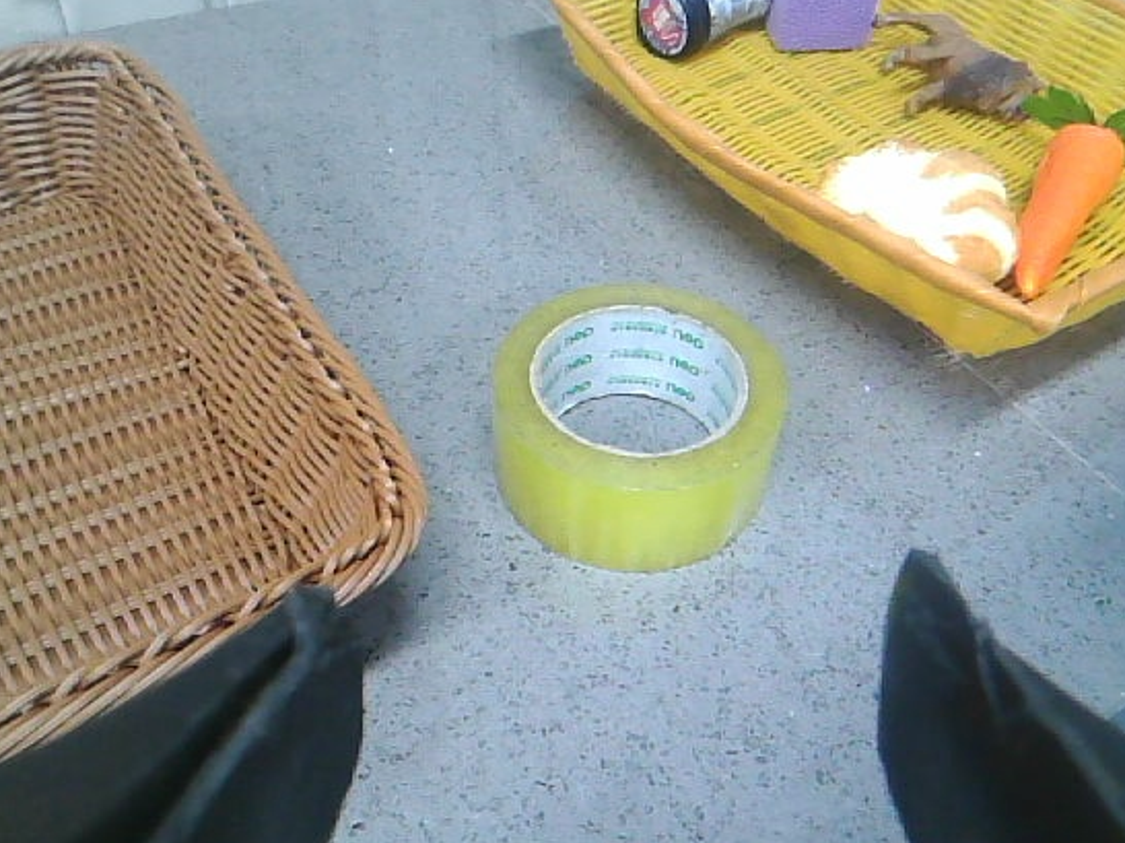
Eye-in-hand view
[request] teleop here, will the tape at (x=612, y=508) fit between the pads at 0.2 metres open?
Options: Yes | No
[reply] Yes
